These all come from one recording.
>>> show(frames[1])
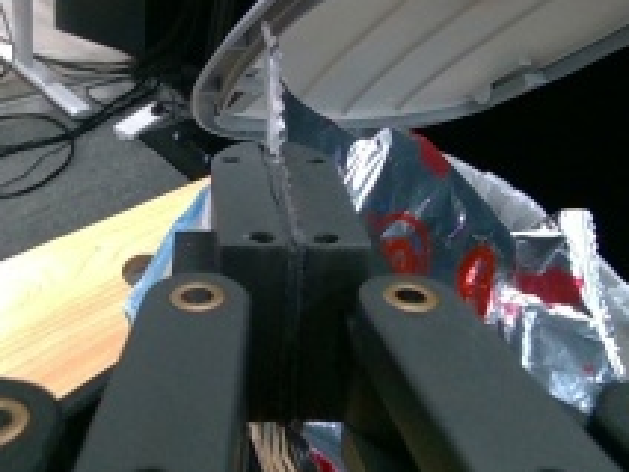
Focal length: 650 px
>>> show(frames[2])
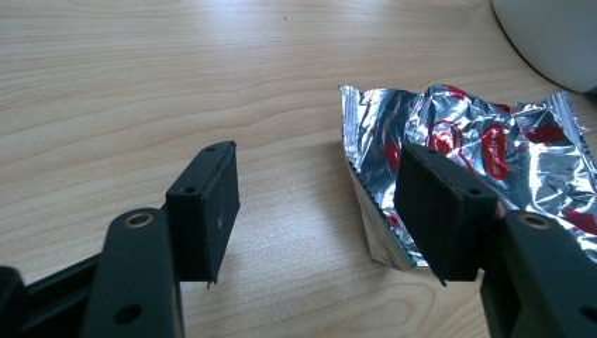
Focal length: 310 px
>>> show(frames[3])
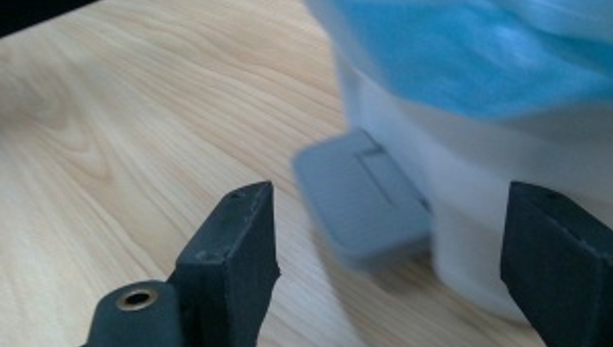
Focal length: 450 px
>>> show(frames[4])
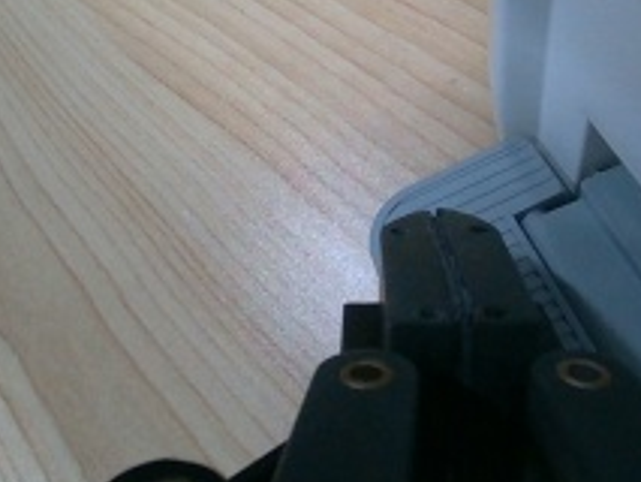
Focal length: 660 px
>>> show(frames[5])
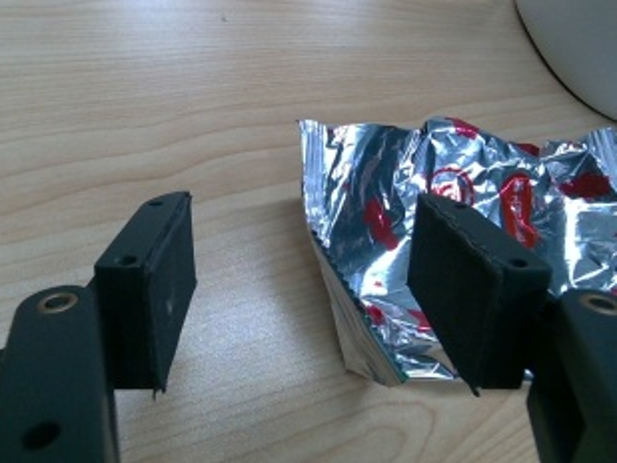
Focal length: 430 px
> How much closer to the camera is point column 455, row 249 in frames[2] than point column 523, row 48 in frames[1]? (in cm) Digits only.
22.7
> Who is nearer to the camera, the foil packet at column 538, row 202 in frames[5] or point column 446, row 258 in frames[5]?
point column 446, row 258 in frames[5]
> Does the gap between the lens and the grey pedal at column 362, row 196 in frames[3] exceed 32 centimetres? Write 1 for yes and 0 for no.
0
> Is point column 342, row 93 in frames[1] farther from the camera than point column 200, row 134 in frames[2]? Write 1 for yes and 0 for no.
1
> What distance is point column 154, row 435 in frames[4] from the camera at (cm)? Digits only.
12.3
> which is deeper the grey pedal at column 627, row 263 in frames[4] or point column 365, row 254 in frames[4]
point column 365, row 254 in frames[4]
